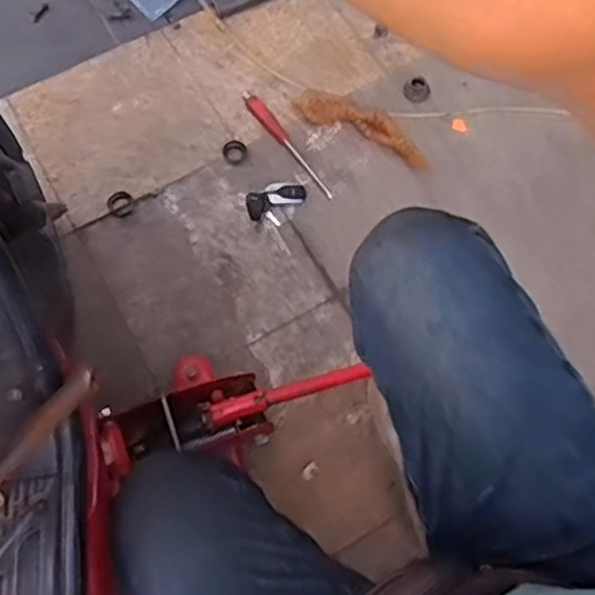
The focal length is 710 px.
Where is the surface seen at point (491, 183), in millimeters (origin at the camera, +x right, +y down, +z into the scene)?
(300, -180, 1108)

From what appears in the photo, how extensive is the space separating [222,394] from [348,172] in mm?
437

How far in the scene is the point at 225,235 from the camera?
111.0 cm

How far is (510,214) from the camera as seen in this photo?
3.647ft

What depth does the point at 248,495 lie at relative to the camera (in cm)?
72.4

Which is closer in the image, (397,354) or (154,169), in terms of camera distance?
(397,354)

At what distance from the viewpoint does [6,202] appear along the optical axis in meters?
0.71

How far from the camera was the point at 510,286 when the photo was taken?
1.962ft

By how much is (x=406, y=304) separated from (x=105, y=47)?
3.079ft

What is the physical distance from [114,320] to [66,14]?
0.61 m

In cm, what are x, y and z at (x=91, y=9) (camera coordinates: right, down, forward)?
(-38.0, -53.0, 124.6)

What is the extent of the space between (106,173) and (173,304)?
255mm

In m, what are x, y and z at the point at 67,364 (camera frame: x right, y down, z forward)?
(-0.207, 0.059, 0.636)

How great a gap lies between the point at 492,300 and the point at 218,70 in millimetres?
809

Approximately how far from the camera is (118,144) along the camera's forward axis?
3.799ft

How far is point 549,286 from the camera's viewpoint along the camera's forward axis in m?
1.11

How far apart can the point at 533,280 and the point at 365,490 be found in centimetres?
41.9

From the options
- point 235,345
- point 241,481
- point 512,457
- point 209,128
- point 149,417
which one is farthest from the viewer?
point 209,128

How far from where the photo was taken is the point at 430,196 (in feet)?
3.80

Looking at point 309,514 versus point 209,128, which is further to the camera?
point 209,128

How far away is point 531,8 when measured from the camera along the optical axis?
0.756 feet

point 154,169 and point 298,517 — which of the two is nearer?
point 298,517

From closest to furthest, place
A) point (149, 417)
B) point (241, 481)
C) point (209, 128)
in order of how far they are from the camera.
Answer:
point (241, 481)
point (149, 417)
point (209, 128)
